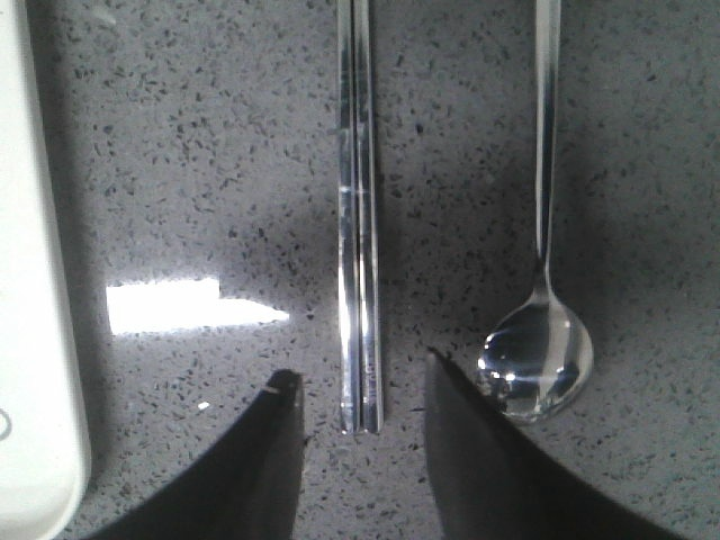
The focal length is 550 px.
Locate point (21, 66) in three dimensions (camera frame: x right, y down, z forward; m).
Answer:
(-0.097, -0.055, 0.162)

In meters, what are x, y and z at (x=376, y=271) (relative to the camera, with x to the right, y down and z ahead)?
(0.006, 0.005, 0.177)

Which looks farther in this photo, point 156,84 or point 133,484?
point 133,484

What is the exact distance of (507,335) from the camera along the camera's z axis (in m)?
0.180

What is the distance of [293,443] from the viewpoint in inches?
3.87

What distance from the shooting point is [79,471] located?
17.7 cm

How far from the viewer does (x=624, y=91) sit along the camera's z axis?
169 mm

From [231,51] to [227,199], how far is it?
0.145ft

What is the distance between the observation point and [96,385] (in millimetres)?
182

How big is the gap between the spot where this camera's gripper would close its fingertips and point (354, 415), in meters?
0.072

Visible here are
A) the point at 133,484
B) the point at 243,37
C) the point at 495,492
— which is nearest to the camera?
the point at 495,492

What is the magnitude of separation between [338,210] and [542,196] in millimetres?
64

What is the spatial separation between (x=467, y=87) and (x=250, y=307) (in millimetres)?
96

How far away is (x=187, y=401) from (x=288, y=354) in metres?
0.037

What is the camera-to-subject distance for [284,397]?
9.8 centimetres

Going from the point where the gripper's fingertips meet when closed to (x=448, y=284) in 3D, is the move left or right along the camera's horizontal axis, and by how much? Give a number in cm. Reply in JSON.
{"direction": "right", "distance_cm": 2.7}

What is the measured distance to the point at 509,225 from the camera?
17.5 cm

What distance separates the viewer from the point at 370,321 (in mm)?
179

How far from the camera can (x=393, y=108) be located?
0.554 ft

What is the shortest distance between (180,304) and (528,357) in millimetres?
114

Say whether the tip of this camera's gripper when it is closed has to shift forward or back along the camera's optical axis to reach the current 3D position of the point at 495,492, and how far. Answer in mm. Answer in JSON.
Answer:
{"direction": "back", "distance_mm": 45}

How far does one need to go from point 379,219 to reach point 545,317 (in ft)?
0.204

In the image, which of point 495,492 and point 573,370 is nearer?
point 495,492

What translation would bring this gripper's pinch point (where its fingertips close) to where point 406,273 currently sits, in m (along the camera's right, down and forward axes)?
(0.013, -0.027, 0.061)

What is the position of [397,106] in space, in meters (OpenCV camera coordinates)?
(0.013, -0.046, 0.169)

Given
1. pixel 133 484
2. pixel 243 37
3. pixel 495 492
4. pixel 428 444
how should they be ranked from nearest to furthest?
pixel 495 492 < pixel 428 444 < pixel 243 37 < pixel 133 484
